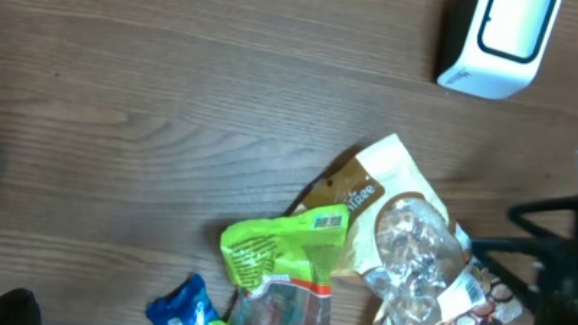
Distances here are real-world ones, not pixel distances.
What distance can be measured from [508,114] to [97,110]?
447 mm

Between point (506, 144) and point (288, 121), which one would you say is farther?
point (506, 144)

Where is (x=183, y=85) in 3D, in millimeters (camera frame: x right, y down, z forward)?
(-104, -76, 457)

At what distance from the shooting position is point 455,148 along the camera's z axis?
52.1 cm

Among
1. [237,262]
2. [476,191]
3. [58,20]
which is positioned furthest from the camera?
[476,191]

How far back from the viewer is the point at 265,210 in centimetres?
46.5

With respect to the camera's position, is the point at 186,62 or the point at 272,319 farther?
the point at 186,62

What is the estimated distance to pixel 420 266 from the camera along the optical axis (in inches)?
17.33

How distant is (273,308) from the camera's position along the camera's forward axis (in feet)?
1.359

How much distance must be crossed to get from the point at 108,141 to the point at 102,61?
78mm

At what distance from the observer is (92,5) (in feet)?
1.454

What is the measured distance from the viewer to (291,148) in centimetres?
47.7

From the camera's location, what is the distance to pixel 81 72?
17.15 inches

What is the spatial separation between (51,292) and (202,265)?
0.444ft

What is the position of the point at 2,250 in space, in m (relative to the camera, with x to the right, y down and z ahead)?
(-0.254, 0.078, 0.407)

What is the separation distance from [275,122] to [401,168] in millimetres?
134

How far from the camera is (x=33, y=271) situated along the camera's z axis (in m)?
0.412

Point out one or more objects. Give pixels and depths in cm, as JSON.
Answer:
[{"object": "white barcode scanner", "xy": [502, 29], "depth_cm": 46.6}]
